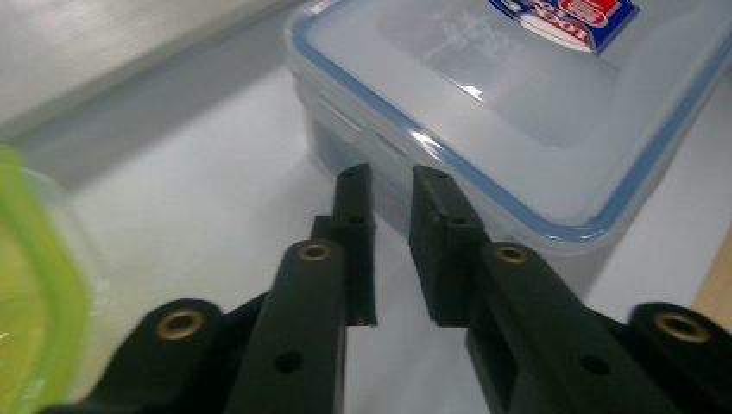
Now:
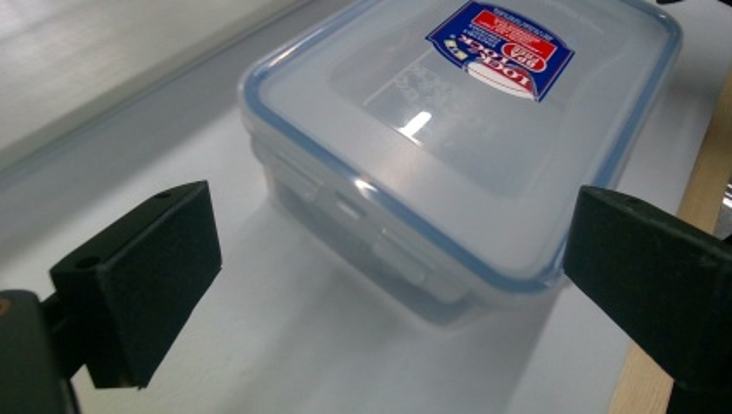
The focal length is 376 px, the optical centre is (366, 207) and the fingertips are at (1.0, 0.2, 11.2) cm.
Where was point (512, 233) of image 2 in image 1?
[559, 182]
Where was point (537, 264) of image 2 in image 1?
[585, 214]
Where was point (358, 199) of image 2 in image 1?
[398, 138]
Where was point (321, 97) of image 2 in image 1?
[368, 41]
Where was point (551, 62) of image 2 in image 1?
[613, 18]
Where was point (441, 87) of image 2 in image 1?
[491, 36]
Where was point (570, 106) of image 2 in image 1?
[631, 62]
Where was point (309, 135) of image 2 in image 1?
[353, 75]
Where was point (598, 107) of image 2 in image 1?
[662, 66]
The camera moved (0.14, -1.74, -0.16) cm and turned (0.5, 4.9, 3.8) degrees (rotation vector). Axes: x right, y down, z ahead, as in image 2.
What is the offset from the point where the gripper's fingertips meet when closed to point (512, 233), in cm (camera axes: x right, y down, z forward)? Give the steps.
In image 1: (559, 182)
Lens distortion: small
Corrected for the turn = (559, 182) rotated by (-0.5, -4.9, -3.8) degrees = (518, 175)
Disparity in y = 175 - 233 = -58 px
Pixels from centre = 175 - 207 = -32 px
Depth = (focal length · move down - pixels from centre · move ahead) / disparity = (376 · (-1.74) - (-32) · (-0.16)) / (-58) = (-654.24 - 5.12) / (-58) = -659.36 / (-58) = 11.4 cm
Right of the camera = (x - centre x) · depth / focal length = (512 - 366) · 11.4 / 376 = 4.4 cm
Down from the camera = (y - centre y) · depth / focal length = (233 - 207) · 11.4 / 376 = 0.8 cm
Offset = (right, down, depth) - fingertips = (4.4, 0.8, 11.4) - (1.0, 0.2, 11.2) = (3.4, 0.6, 0.2) cm
If I closed now, would that point be between the fingertips? maybe
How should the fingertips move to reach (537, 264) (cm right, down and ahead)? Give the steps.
In image 1: (585, 214)
Lens distortion: small
Corrected for the turn = (585, 214) rotated by (-0.5, -4.9, -3.8) degrees = (544, 204)
Disparity in y = 204 - 264 = -60 px
Pixels from centre = 204 - 207 = -3 px
Depth = (focal length · move down - pixels from centre · move ahead) / disparity = (376 · (-1.74) - (-3) · (-0.16)) / (-60) = (-654.24 - 0.48) / (-60) = -654.72 / (-60) = 10.9 cm
Right of the camera = (x - centre x) · depth / focal length = (537 - 366) · 10.9 / 376 = 5.0 cm
Down from the camera = (y - centre y) · depth / focal length = (264 - 207) · 10.9 / 376 = 1.7 cm
Offset = (right, down, depth) - fingertips = (5.0, 1.7, 10.9) - (1.0, 0.2, 11.2) = (4.0, 1.5, -0.3) cm
If I closed now, would that point be between the fingertips? maybe
